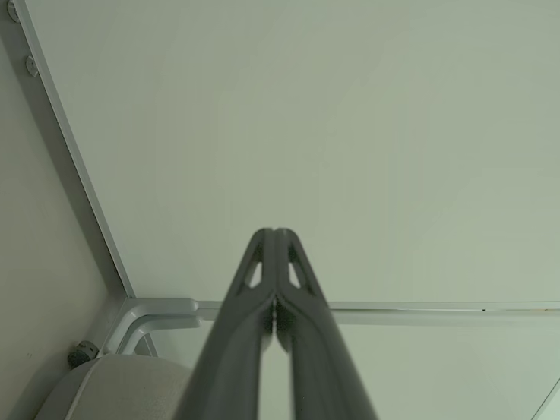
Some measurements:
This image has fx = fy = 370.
- How far is the point at (255, 61) from where the picture was taken? (Unit: meters)
- About 0.60 metres from the camera.
- Can you measure the point at (255, 61) to the point at (248, 160)? (Unit: meters)
- I'd say 0.18 metres.
- Quick one: depth of the point at (63, 80)? (Unit: meters)
- That's 0.63 metres.
- What's the camera's distance to the point at (422, 142)? (Unit: meters)
- It's about 0.66 metres away.
- The point at (425, 248) is less than 1.8 metres from camera, true? Return a boolean.
- True
- Check the photo: how much farther is the point at (420, 404) than the point at (325, 75)? (Unit: meters)
- Close to 0.53 metres.
- How far off is the point at (248, 160) from whoever took this picture? (Unit: meters)
- Estimated at 0.70 metres.
- Let me check the distance from the point at (325, 75) to the point at (422, 142). (Unit: meters)
- About 0.21 metres apart.
